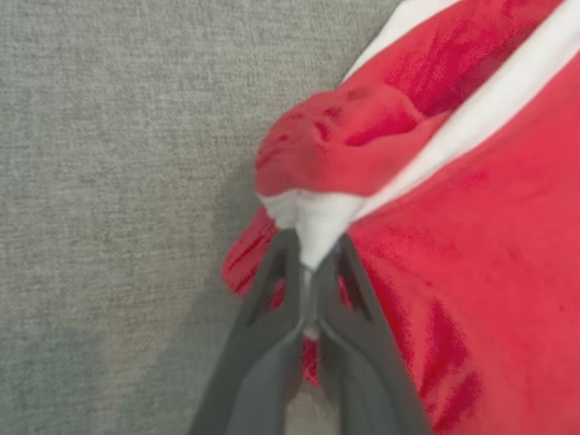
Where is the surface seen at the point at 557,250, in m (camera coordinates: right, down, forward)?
(0.084, 0.010, 0.160)

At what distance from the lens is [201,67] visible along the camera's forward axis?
0.492 feet

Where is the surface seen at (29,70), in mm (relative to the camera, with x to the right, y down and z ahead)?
(-67, -38, 135)

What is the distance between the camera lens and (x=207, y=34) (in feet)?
0.502

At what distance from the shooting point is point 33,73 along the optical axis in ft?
0.443

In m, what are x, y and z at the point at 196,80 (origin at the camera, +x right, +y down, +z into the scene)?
(-0.026, -0.039, 0.148)

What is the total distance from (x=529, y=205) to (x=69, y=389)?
140mm

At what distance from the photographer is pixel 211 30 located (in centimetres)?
15.4

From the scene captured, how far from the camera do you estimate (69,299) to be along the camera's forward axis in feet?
0.411

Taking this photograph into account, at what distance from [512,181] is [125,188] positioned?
0.114 metres

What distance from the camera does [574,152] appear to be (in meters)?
0.175

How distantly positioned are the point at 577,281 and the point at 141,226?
0.427 feet

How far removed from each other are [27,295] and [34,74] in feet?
0.187

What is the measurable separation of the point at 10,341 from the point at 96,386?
0.072ft

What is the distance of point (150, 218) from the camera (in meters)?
0.135

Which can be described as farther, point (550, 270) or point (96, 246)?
point (550, 270)

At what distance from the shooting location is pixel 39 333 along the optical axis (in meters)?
0.122

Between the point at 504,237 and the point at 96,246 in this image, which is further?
the point at 504,237

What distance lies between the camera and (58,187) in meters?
0.130
